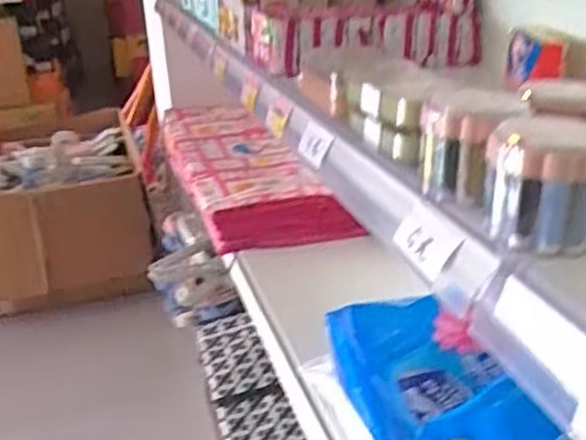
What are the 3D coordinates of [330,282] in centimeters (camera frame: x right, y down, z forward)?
(7.6, 12.8, 146.2)

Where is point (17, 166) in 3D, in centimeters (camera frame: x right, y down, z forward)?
(-96.5, -18.6, 257.4)

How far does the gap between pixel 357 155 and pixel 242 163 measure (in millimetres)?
1075

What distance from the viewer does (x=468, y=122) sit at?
473 mm

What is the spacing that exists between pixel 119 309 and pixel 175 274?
2.392 ft

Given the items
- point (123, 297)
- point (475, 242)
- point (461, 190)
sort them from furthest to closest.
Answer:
1. point (123, 297)
2. point (461, 190)
3. point (475, 242)

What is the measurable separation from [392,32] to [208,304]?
1.035 m

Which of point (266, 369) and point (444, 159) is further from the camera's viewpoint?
point (266, 369)

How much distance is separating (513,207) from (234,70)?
0.835 m

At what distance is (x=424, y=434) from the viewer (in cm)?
73.3

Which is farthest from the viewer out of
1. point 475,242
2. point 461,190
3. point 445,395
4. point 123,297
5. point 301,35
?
point 123,297

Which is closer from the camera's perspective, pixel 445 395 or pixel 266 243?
pixel 445 395

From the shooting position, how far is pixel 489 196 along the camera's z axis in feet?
1.462

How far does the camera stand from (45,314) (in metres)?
2.356

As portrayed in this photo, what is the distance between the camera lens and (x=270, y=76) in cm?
93.1

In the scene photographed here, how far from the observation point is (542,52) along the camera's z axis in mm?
753

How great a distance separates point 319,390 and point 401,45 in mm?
459

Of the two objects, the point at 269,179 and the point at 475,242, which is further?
the point at 269,179

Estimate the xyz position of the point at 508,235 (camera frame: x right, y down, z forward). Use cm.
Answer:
(13.0, 0.9, 42.8)

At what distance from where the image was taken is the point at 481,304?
1.391 feet

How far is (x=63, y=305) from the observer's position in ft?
7.698

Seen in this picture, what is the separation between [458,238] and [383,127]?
0.155 meters

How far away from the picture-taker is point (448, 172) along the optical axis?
49.6cm
